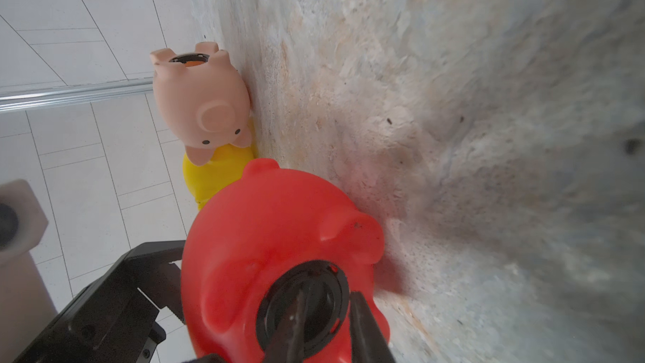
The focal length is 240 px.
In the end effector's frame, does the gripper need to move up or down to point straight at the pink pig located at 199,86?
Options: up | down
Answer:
up
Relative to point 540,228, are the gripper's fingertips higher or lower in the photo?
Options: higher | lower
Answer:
lower
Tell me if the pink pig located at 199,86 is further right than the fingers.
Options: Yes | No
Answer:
No
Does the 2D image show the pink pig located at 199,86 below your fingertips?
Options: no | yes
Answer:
no
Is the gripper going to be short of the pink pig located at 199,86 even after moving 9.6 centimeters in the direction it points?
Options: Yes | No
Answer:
Yes
